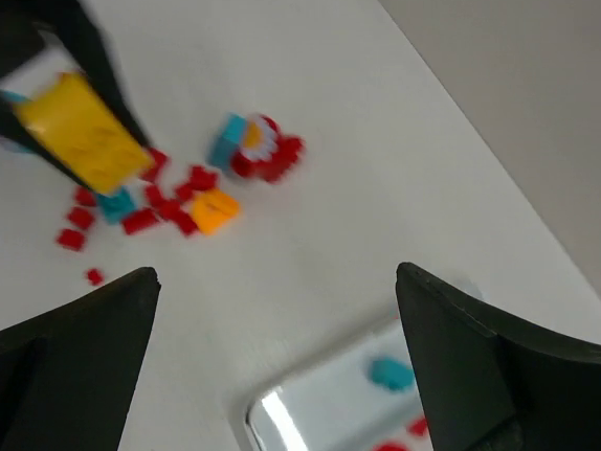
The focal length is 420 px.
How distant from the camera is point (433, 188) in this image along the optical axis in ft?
1.691

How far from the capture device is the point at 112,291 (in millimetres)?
116

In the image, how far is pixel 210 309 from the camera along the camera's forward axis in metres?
0.406

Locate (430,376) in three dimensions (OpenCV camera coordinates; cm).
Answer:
(3.6, 4.2, 11.6)

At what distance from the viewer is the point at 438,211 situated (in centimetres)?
50.4

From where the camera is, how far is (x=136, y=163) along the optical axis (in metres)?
0.214

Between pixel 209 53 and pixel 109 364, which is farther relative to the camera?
pixel 209 53

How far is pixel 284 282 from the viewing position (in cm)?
43.1

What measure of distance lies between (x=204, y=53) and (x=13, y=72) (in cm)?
33.6

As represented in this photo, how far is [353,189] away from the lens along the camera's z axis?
49.1 centimetres

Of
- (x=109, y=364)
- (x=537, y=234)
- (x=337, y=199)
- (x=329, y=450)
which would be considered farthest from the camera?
(x=537, y=234)

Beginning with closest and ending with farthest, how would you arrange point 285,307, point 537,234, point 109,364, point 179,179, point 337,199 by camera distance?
point 109,364, point 285,307, point 179,179, point 337,199, point 537,234

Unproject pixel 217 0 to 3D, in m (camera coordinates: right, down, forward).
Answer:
(-0.114, -0.309, 0.559)

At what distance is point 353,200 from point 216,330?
21.2cm

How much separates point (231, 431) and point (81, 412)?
31.0 cm

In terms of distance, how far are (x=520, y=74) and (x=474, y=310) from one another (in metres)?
0.476

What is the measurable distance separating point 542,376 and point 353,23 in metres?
0.619

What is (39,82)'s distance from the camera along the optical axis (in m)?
0.457

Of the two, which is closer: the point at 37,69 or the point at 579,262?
the point at 37,69

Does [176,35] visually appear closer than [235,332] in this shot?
No

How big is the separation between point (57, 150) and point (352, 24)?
1.685ft

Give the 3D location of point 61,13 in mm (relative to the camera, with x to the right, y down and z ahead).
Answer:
(-103, -92, 174)

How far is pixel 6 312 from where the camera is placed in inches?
14.40
